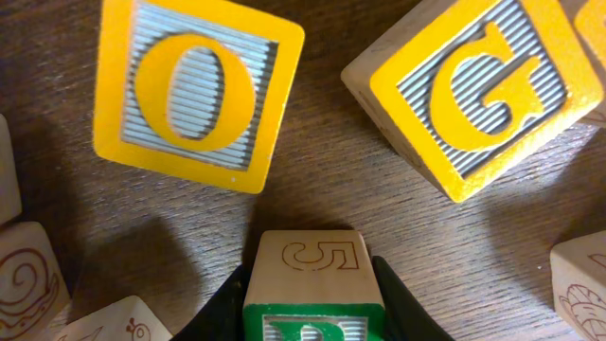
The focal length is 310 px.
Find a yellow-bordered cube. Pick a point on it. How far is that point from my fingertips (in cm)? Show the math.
Where the fingertips would meet: pixel (300, 279), depth ~ 9.5 cm
Yellow-bordered cube: pixel (199, 57), depth ~ 4.9 cm
Forward = object depth - fingertip depth = 4.9 - 9.5 = -4.6 cm
Right of the fingertips ~ -1.6 cm
Down from the fingertips ~ -5.2 cm
Straight-line distance = sqrt(forward**2 + right**2 + down**2) = sqrt((-4.6)**2 + (-1.6)**2 + (-5.2)**2) = 7.1 cm
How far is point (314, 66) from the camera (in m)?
0.08
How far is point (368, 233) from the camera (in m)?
0.10
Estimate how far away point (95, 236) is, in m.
0.09
